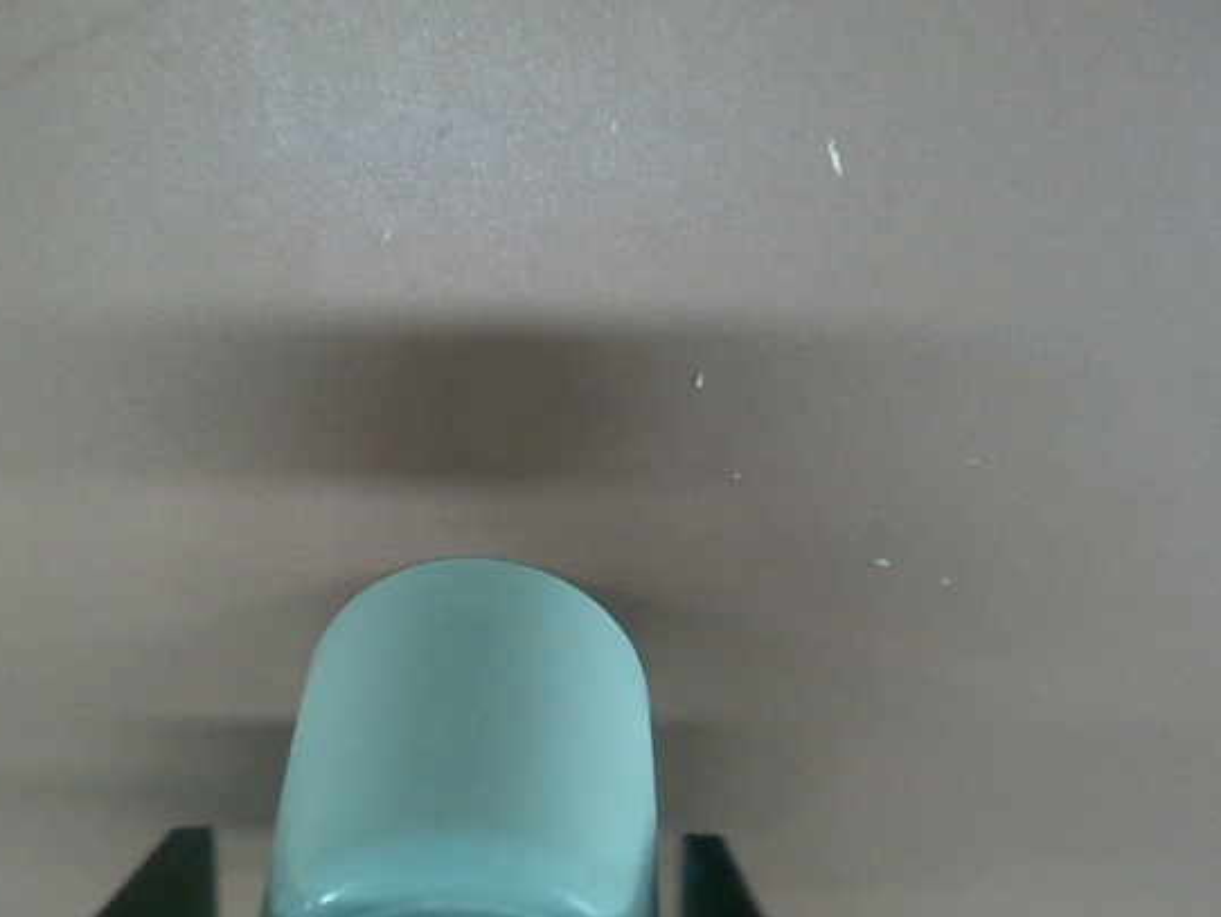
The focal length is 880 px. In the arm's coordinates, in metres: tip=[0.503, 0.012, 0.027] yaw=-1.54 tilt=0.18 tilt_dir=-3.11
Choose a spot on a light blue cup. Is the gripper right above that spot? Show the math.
Light blue cup: pixel (458, 911)
Going straight down, the gripper lands at: (462, 766)
Error right in the image ≈ 0.004 m
Error up in the image ≈ 0.030 m, after correcting for the viewing angle (in raw pixels, the point is below the landing spot)
Image right, in the arm's axes = (cos(yaw), sin(yaw)) = (cos(-1.54), sin(-1.54)) = (0.031, -1.000)
Image up, in the arm's axes = (-sin(yaw), cos(yaw)) = (1.000, 0.031)
Move = error right · image right + error up · image up = 0.004 · (0.031, -1.000) + 0.030 · (1.000, 0.031) = (0.030, -0.003) m
Target = tip + move = (0.503, 0.012) + (0.030, -0.003) = (0.533, 0.009) m
Length of the move = √(0.030² + (-0.003)²) = 0.030 m
Lined up (within 0.02 m)? 0.030 ≥ 0.02, so no
